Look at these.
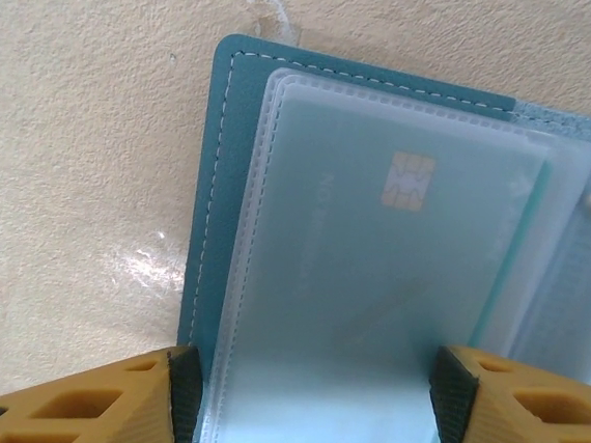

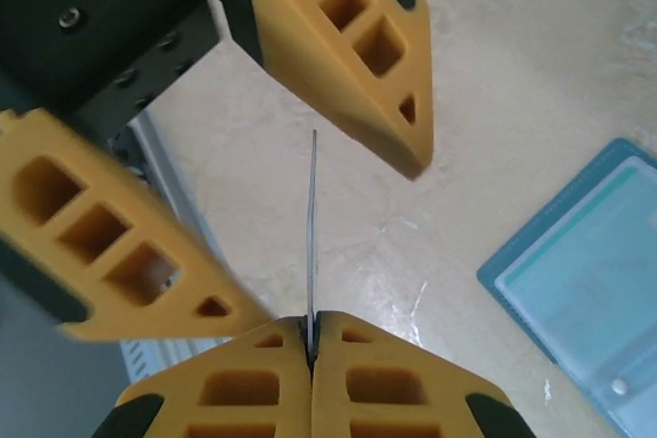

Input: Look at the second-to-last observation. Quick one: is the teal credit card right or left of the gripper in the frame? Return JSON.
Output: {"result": "right"}
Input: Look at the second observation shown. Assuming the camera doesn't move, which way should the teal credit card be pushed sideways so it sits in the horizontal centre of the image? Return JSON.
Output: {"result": "left"}
